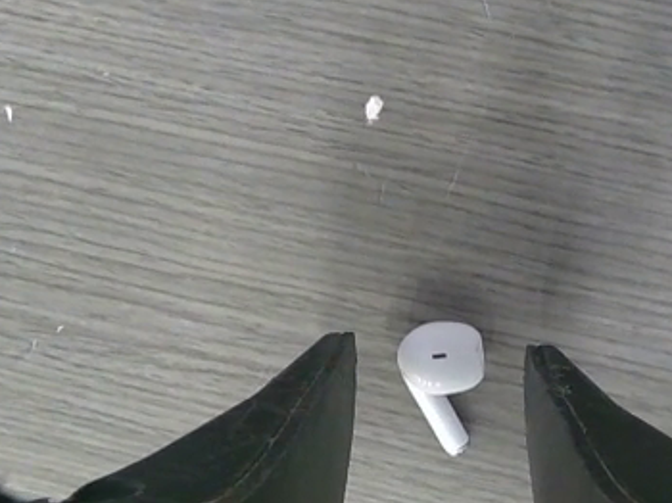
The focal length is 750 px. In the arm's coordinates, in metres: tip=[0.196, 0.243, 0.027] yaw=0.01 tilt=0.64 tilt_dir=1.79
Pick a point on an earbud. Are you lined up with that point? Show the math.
Earbud: at (440, 358)
Where the gripper would land, going straight down: (438, 361)
Gap right in the picture ≈ 0.001 m
Gap up in the picture ≈ 0.001 m
Picture right, in the arm's axes = (cos(yaw), sin(yaw)) = (cos(0.01), sin(0.01)) = (1.000, 0.010)
Picture up, in the arm's axes = (-sin(yaw), cos(yaw)) = (-0.010, 1.000)
Move = gap right * picture right + gap up * picture up = 0.001 * (1.000, 0.010) + 0.001 * (-0.010, 1.000) = (0.001, 0.001) m
Target = tip + move = (0.196, 0.243) + (0.001, 0.001) = (0.197, 0.244) m
Length of the move = sqrt(0.001^2 + 0.001^2) = 0.001 m
Lined up (within 0.02 m)? 0.001 < 0.02, so yes
